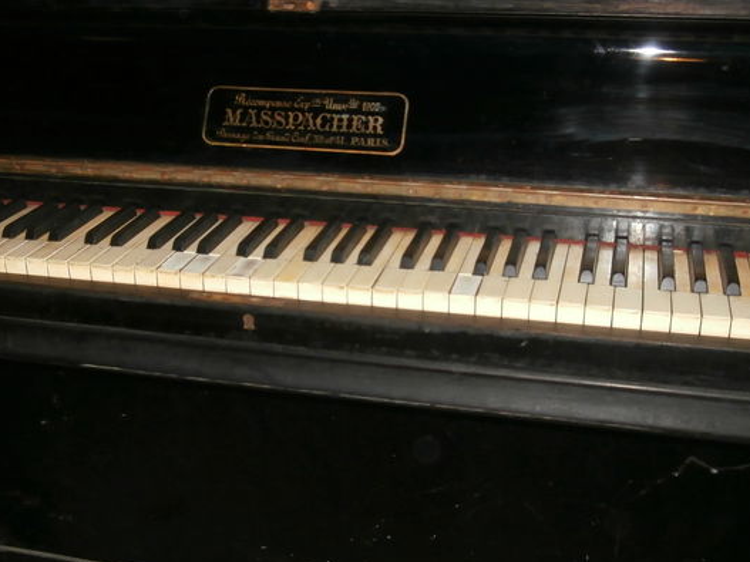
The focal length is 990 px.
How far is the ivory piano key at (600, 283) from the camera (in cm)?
90.3
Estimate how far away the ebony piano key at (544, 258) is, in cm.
92.7
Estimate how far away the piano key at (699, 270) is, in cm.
89.3
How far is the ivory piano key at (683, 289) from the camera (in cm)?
88.6
